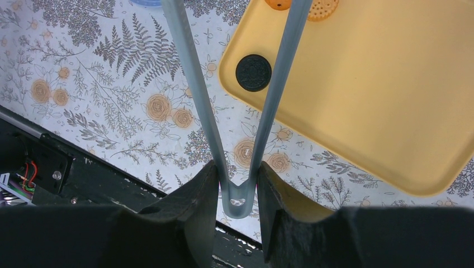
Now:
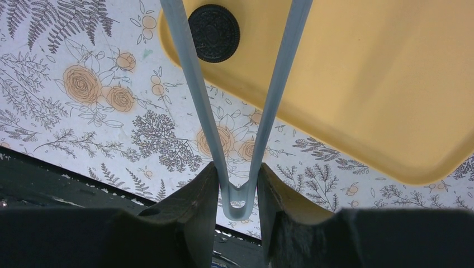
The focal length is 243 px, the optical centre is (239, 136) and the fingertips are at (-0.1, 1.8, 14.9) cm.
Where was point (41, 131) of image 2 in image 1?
[120, 141]
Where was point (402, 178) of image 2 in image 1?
[409, 192]
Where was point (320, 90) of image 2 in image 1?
[330, 114]
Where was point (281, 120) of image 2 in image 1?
[300, 135]
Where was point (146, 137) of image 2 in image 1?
[196, 148]
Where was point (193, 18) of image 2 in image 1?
[241, 62]
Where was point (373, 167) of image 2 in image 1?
[381, 181]
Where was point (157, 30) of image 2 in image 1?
[216, 72]
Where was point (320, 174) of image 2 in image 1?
[335, 186]
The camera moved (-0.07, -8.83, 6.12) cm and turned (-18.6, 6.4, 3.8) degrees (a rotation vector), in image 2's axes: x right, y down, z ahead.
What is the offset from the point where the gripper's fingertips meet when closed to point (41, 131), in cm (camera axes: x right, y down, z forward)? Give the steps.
Same point in image 1: (120, 141)
Lens distortion: small
Corrected for the turn = (120, 141) rotated by (18.6, -6.4, -3.8) degrees = (76, 67)
Disparity in y = 67 - 131 = -64 px
Pixels from centre = 67 - 136 = -69 px
Depth = (focal length * move down - pixels from centre * move ahead) / disparity = (243 * (-8.83) - (-69) * 6.12) / (-64) = (-2145.69 - (-422.28)) / (-64) = -1723.41 / (-64) = 26.9 cm
Right of the camera: about -22.3 cm
Down from the camera: about -0.6 cm
From the fingertips = (right, down, depth) - fingertips = (-22.3, -0.6, 26.9) - (-0.1, 1.8, 14.9) = (-22.2, -2.4, 12.0) cm
Is that point where the fingertips would close? no
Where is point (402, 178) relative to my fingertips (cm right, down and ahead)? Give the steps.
Same point in image 1: (409, 192)
Lens distortion: small
Corrected for the turn = (409, 192) rotated by (18.6, -6.4, -3.8) degrees = (370, 101)
Disparity in y = 101 - 178 = -77 px
Pixels from centre = 101 - 136 = -35 px
Depth = (focal length * move down - pixels from centre * move ahead) / disparity = (243 * (-8.83) - (-35) * 6.12) / (-77) = (-2145.69 - (-214.2)) / (-77) = -1931.49 / (-77) = 25.1 cm
Right of the camera: about 17.1 cm
Down from the camera: about 4.4 cm
From the fingertips = (right, down, depth) - fingertips = (17.1, 4.4, 25.1) - (-0.1, 1.8, 14.9) = (17.2, 2.6, 10.2) cm
Is that point where the fingertips would close? no
